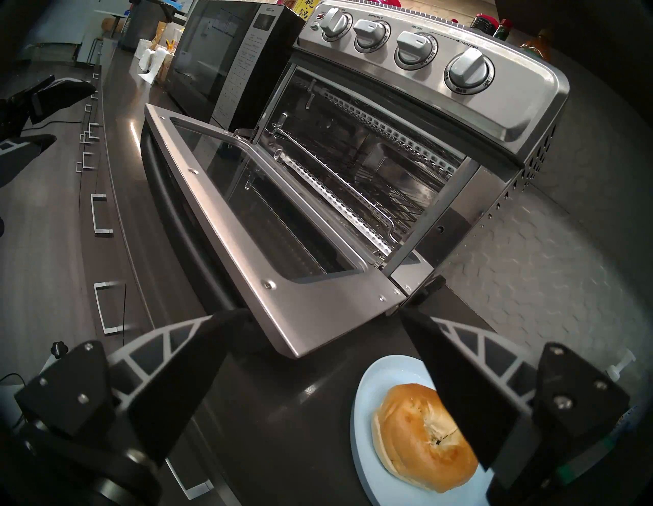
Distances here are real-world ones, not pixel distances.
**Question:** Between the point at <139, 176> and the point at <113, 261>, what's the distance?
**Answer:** Somewhere around 11.9 cm.

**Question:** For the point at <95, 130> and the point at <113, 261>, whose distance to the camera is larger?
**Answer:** Probably the point at <95, 130>.

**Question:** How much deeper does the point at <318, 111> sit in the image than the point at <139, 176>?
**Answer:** The point at <318, 111> is farther by 6.5 cm.

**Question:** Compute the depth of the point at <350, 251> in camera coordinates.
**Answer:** That's 30.5 cm.

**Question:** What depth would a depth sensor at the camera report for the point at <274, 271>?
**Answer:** 17.8 cm from the camera.

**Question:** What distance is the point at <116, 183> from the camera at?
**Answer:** About 27.0 cm from the camera.

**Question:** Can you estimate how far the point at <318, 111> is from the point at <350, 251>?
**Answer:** Estimated: 22.8 cm.

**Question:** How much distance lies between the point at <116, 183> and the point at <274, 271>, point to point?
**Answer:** Approximately 25.6 cm.

